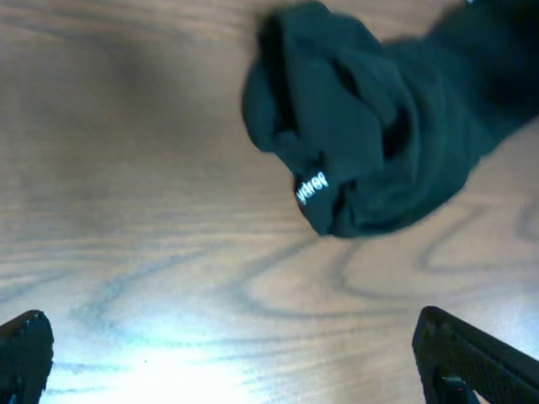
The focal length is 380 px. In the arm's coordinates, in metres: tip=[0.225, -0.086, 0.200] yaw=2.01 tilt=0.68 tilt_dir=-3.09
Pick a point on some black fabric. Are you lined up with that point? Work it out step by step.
Black fabric: pixel (380, 117)
Going straight down, the gripper lands at: (144, 277)
Gap right in the image ≈ 0.149 m
Gap up in the image ≈ 0.115 m
Image right, in the arm's axes = (cos(yaw), sin(yaw)) = (cos(2.01), sin(2.01)) = (-0.425, 0.905)
Image up, in the arm's axes = (-sin(yaw), cos(yaw)) = (-0.905, -0.425)
Move = gap right × image right + gap up × image up = 0.149 × (-0.425, 0.905) + 0.115 × (-0.905, -0.425) = (-0.167, 0.086) m
Goal = tip + move = (0.225, -0.086) + (-0.167, 0.086) = (0.058, 0.000) m
Distance to move = √((-0.167)² + 0.086²) = 0.188 m
Lined up (within 0.02 m)? 0.188 ≥ 0.02, so no
